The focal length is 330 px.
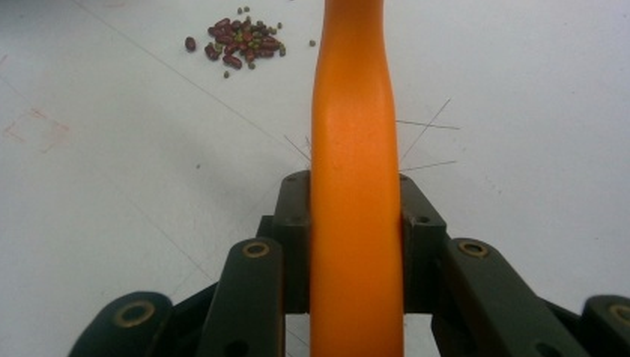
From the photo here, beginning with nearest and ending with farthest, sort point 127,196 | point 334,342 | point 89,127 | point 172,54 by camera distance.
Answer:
point 334,342, point 127,196, point 89,127, point 172,54

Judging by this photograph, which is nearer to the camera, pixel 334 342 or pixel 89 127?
pixel 334 342

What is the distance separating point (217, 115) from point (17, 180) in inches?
5.52

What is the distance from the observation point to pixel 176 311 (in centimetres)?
6.3

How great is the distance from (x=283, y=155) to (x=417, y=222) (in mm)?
151

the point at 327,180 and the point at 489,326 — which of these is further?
the point at 327,180

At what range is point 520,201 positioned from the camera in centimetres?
19.8

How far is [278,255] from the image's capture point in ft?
0.230

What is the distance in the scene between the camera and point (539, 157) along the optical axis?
210mm

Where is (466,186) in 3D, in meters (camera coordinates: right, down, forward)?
(0.095, 0.005, 0.204)

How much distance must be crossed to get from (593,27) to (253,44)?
271mm

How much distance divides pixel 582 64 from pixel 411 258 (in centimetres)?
26.5

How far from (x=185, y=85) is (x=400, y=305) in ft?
0.775

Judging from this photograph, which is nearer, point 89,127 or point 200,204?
point 200,204

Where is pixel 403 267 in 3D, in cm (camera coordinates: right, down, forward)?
(2.2, 2.2, 7.9)

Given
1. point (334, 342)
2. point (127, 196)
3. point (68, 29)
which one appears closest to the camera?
point (334, 342)

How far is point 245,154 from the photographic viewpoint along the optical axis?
0.222m

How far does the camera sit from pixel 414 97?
237 millimetres

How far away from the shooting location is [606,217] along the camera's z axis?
0.191m

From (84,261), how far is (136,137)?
0.288ft

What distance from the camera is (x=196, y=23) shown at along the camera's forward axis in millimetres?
284

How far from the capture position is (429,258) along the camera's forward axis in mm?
77

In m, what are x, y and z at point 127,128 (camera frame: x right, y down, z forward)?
(-0.136, -0.036, 0.236)
